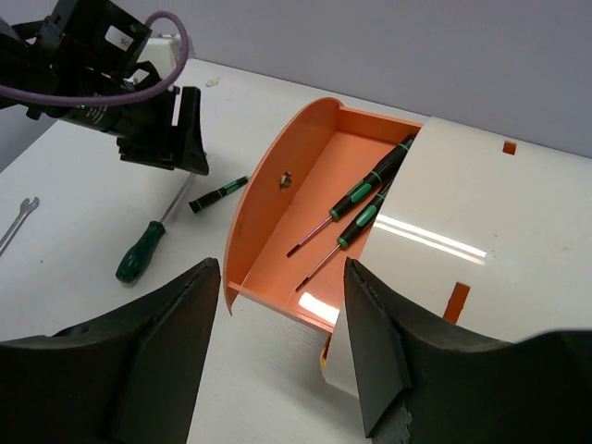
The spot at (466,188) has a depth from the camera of 21 cm.
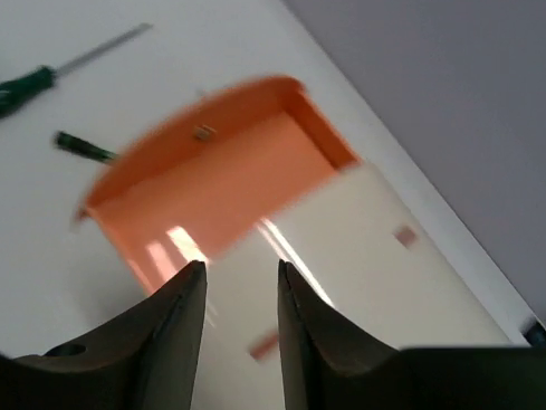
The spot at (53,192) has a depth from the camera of 48 cm.
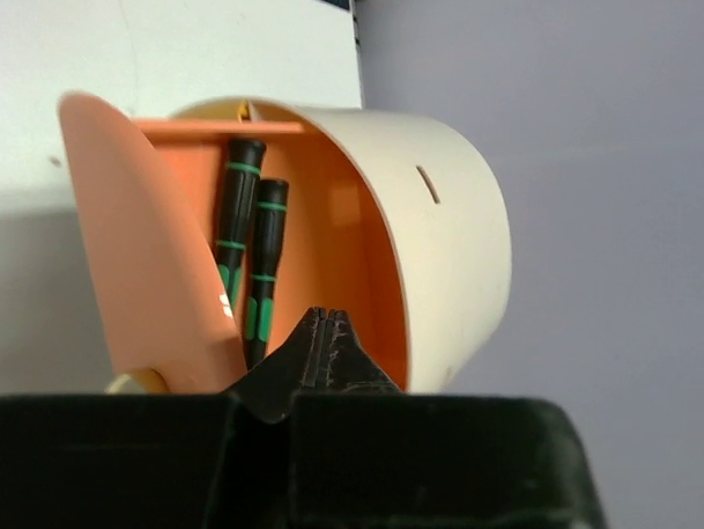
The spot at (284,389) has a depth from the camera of 8 cm.
